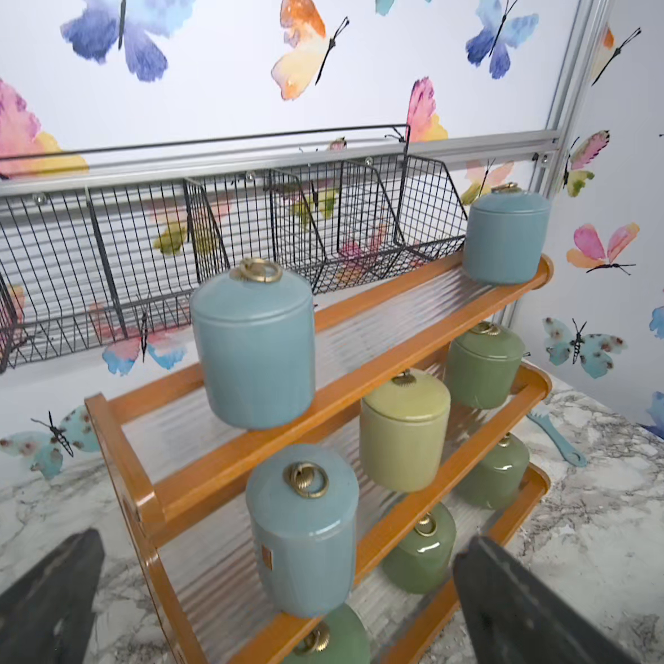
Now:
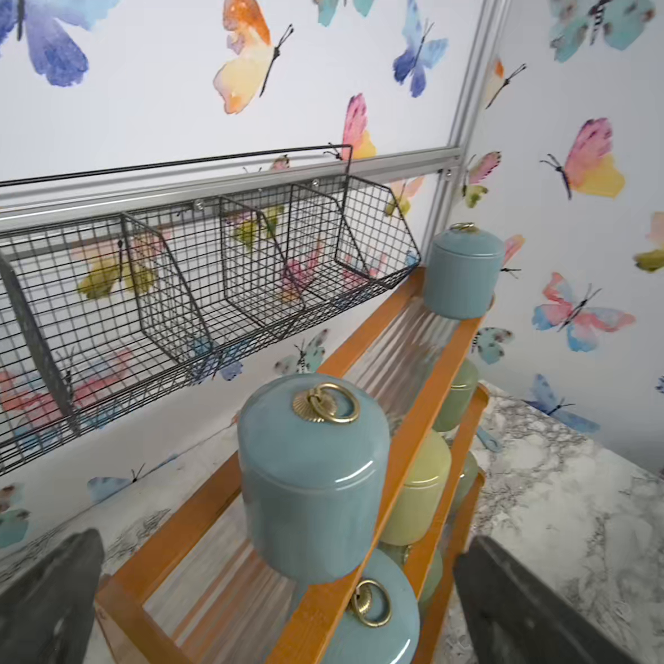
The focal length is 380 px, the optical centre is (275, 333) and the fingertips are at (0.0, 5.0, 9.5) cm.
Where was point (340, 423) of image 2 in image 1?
[262, 282]
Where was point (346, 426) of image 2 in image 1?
[268, 285]
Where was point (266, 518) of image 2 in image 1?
[207, 360]
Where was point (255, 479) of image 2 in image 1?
[198, 326]
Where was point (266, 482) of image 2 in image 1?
[203, 323]
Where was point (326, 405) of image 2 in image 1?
[255, 272]
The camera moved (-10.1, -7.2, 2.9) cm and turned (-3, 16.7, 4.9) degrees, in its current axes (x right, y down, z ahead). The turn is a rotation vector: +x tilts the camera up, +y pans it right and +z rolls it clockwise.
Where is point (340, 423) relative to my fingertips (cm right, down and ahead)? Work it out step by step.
Same point in image 1: (262, 282)
Lens distortion: small
Corrected for the turn = (262, 282) rotated by (3, -16.7, -4.9) degrees = (141, 264)
Parallax in x = 141 - 340 = -199 px
Pixels from centre = 141 - 275 = -134 px
Depth = (focal length · move right - pixels from centre · move ahead) / parallax = (380 · (-10.1) - (-134) · 2.9) / (-199) = (-3838 - (-388.6)) / (-199) = -3449.4 / (-199) = 17.3 cm
Right of the camera ≈ 2.9 cm
Down from the camera ≈ 3.8 cm
From the fingertips = (right, down, depth) - fingertips = (2.9, 3.8, 17.3) - (0.0, 5.0, 9.5) = (2.9, -1.2, 7.8) cm
Between the fingers? no
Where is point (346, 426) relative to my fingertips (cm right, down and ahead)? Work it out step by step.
Same point in image 1: (268, 285)
Lens distortion: small
Corrected for the turn = (268, 285) rotated by (3, -16.7, -4.9) degrees = (148, 267)
Parallax in x = 148 - 346 = -198 px
Pixels from centre = 148 - 275 = -127 px
Depth = (focal length · move right - pixels from centre · move ahead) / parallax = (380 · (-10.1) - (-127) · 2.9) / (-198) = (-3838 - (-368.3)) / (-198) = -3469.7 / (-198) = 17.5 cm
Right of the camera ≈ 3.3 cm
Down from the camera ≈ 4.0 cm
From the fingertips = (right, down, depth) - fingertips = (3.3, 4.0, 17.5) - (0.0, 5.0, 9.5) = (3.3, -1.0, 8.0) cm
Between the fingers? no
